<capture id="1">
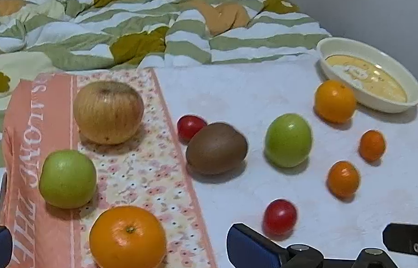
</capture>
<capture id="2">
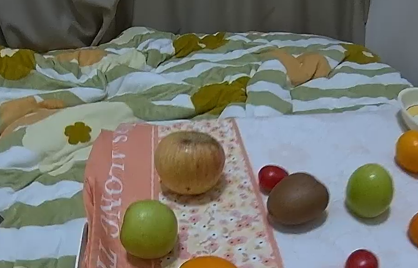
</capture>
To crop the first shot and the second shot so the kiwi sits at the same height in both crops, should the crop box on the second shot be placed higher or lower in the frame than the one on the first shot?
Lower
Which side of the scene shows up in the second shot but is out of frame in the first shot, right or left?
Left
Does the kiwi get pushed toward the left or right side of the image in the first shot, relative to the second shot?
Left
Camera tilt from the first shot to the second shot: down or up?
Up
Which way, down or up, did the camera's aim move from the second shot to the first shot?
Down
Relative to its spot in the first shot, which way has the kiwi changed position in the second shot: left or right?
Right
